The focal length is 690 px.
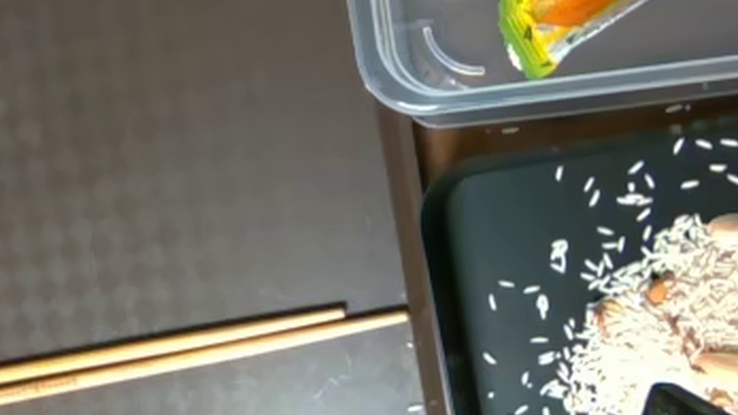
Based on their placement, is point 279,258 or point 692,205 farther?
point 279,258

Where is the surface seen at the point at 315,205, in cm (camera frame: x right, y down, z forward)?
(-2.4, -0.1, 30.8)

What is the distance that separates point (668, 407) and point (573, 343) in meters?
0.213

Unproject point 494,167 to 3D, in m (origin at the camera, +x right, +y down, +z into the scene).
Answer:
(0.052, -0.017, 0.297)

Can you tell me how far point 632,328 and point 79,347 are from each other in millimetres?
253

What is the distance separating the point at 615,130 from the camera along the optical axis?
0.954 feet

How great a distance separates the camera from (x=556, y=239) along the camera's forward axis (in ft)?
0.976

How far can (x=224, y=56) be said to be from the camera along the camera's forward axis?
1.004 feet

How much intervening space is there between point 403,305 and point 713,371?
0.406 feet

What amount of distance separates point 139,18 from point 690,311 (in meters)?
0.268

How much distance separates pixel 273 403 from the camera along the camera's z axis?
32.0 centimetres

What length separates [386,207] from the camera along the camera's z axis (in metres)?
0.304

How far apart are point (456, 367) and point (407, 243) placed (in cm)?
5.7

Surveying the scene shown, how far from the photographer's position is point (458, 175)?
29.9 cm

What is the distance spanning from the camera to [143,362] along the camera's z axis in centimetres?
32.7

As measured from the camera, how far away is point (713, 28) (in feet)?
0.910

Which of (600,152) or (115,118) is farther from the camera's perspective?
(115,118)

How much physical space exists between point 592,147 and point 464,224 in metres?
0.060

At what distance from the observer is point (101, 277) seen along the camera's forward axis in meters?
0.325

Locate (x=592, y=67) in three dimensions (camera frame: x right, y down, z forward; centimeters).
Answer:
(8.7, -5.5, 28.1)

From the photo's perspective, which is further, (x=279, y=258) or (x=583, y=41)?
(x=279, y=258)
